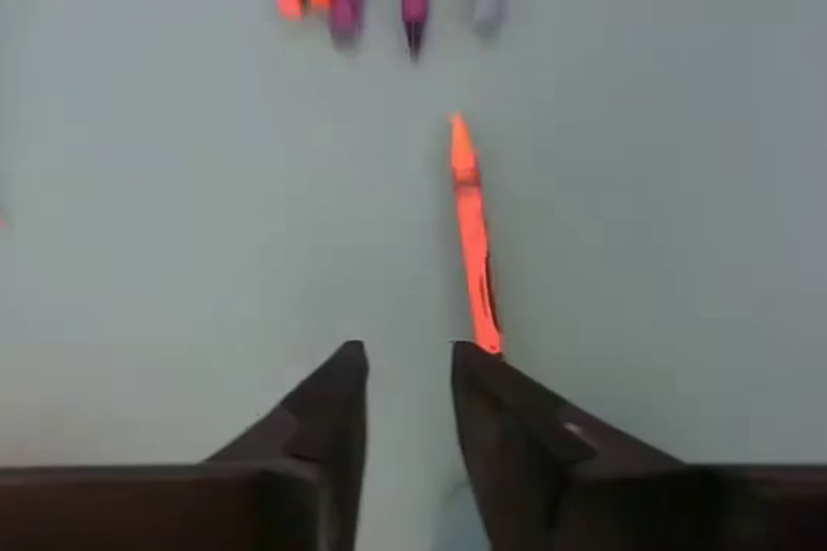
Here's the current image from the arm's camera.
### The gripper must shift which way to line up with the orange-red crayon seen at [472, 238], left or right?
right

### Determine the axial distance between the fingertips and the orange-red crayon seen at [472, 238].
about 6.3 cm

